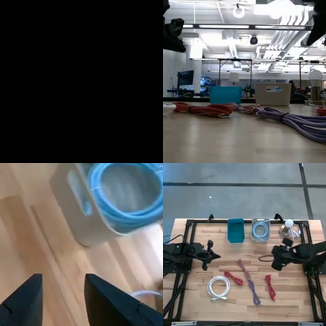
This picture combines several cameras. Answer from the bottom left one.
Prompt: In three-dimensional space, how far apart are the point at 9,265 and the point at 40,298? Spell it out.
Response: two hundred one millimetres

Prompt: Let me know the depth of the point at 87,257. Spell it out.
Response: three hundred thirty millimetres

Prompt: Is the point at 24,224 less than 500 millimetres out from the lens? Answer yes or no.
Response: yes

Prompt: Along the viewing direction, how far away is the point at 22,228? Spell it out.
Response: two hundred ninety-four millimetres

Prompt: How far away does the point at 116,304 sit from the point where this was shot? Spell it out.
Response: seventy-six millimetres

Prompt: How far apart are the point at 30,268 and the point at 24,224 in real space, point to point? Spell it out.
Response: fifty-nine millimetres

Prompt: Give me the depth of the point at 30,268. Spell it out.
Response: two hundred eighty-five millimetres

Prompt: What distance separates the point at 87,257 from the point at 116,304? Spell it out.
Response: two hundred fifty-four millimetres

